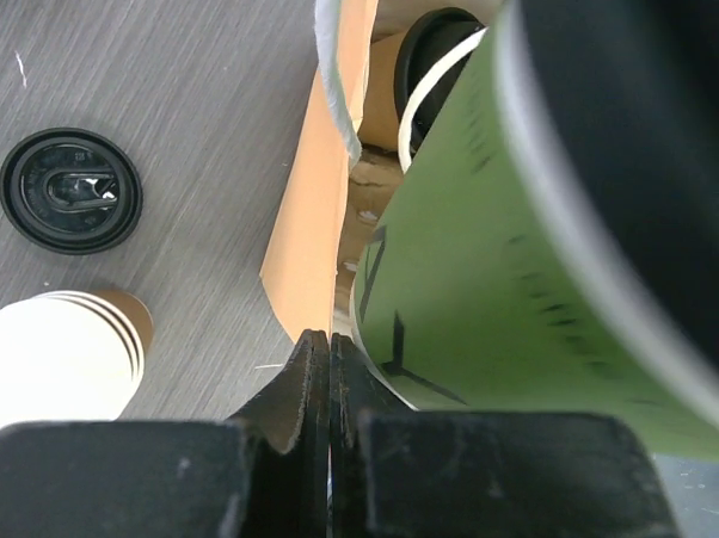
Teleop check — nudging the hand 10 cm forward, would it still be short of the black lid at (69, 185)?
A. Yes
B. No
A.
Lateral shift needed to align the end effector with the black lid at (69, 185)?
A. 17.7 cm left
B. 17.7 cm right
A.
